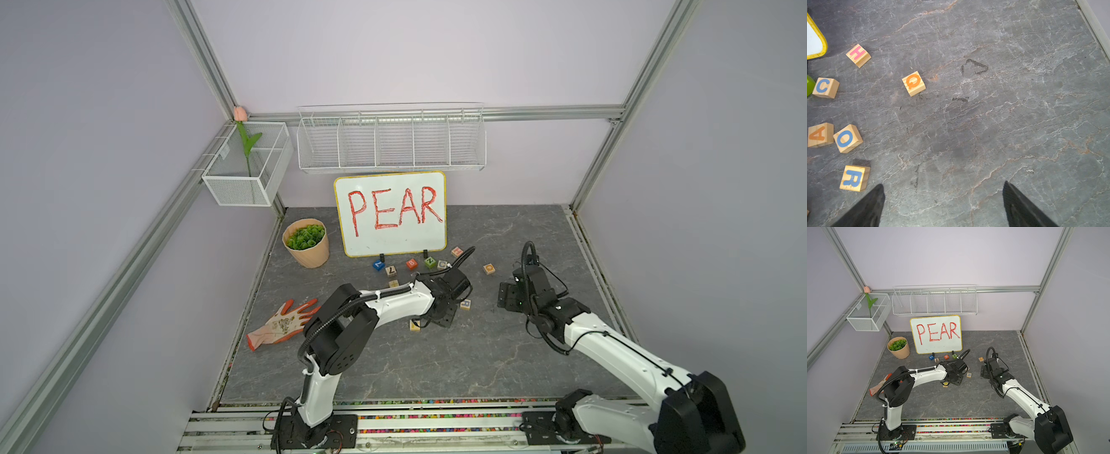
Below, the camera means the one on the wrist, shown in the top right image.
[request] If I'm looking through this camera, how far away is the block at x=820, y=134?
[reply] About 21 cm.
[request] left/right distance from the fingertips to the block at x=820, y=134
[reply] Left: 19 cm.
